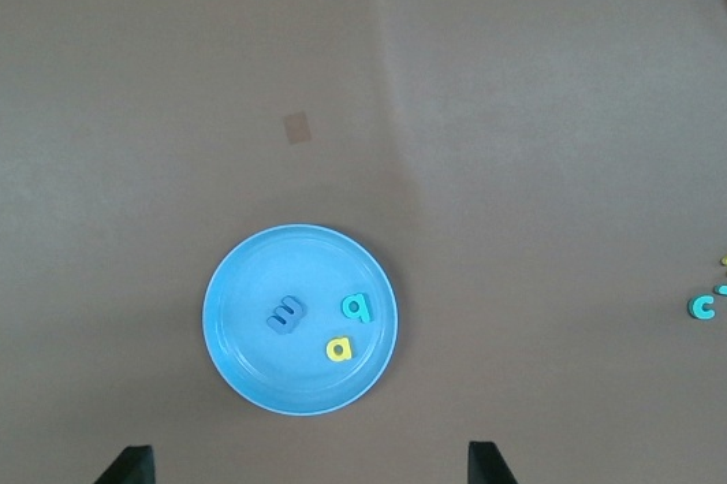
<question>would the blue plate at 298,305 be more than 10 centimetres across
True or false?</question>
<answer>true</answer>
